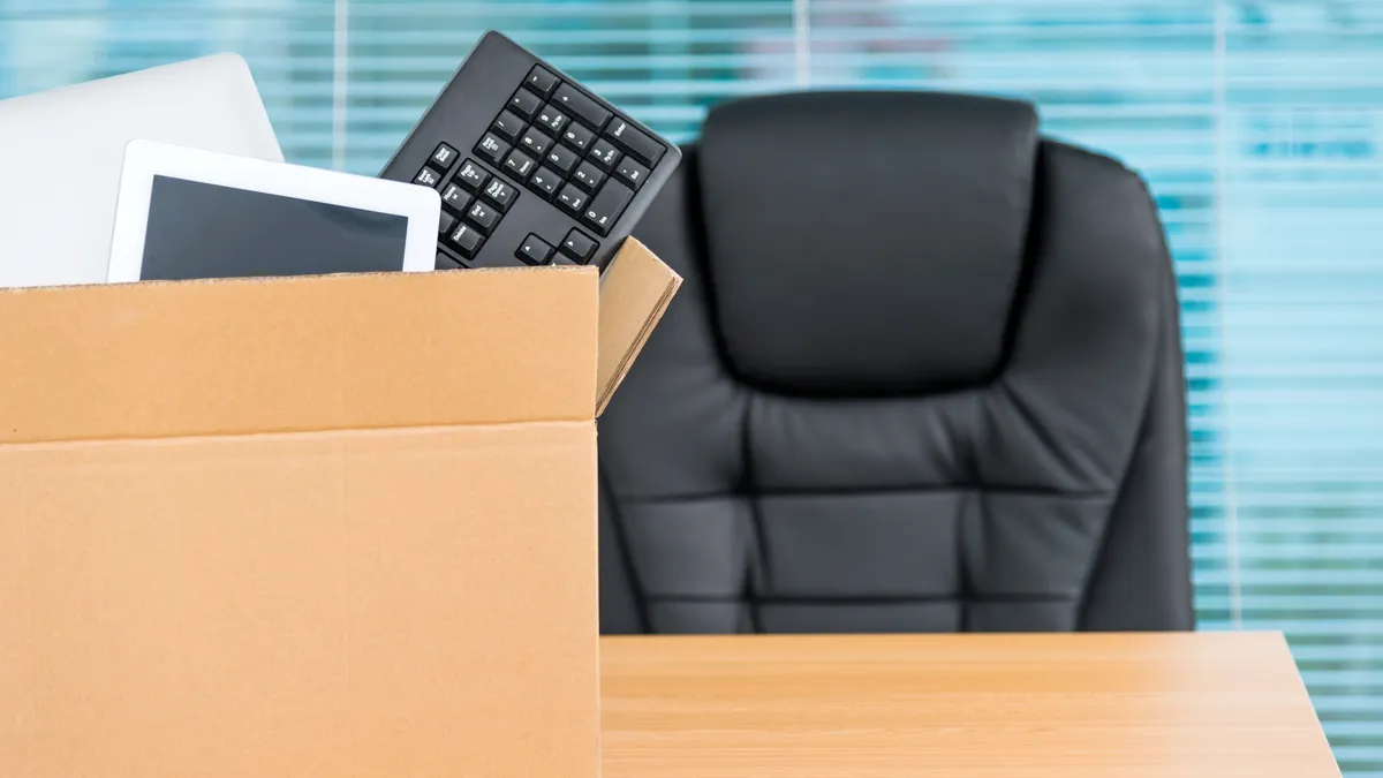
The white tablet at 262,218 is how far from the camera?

91 centimeters

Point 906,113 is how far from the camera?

153 centimeters

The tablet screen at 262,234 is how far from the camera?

91 centimeters

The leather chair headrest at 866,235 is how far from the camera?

151 centimeters

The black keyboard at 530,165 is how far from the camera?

106 centimeters

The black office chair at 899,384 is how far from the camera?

156 centimeters

